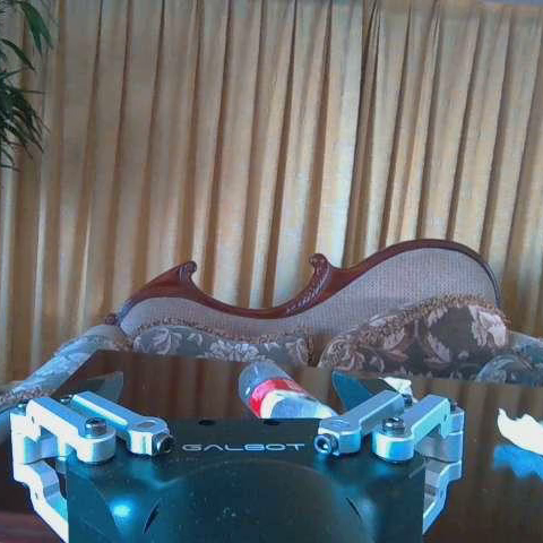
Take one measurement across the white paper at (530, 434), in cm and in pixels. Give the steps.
True size: about 3.9 cm
Edges: (530, 451), (532, 416)
Size in pixels = sqrt((532 - 530)^2 + (451 - 416)^2) = 35 px
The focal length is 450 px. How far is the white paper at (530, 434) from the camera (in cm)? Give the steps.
Distance = focal length * true size / size in pixels = 450 * 3.9 / 35 = 50.1 cm
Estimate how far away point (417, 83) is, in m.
2.41
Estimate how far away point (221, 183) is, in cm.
243.5
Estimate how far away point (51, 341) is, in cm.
250.6
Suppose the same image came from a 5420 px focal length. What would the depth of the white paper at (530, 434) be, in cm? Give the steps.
Distance = focal length * true size / size in pixels = 5420 * 3.9 / 35 = 603.9 cm
